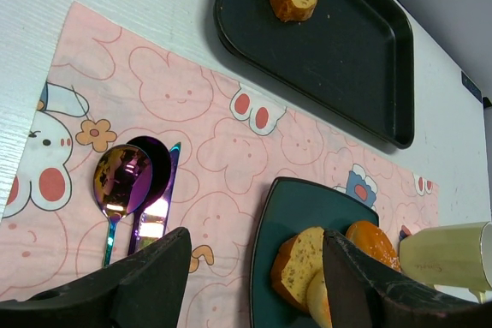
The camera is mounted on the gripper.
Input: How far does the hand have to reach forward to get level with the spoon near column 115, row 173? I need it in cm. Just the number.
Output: 7.3
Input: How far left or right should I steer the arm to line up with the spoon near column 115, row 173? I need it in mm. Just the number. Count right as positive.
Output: -97
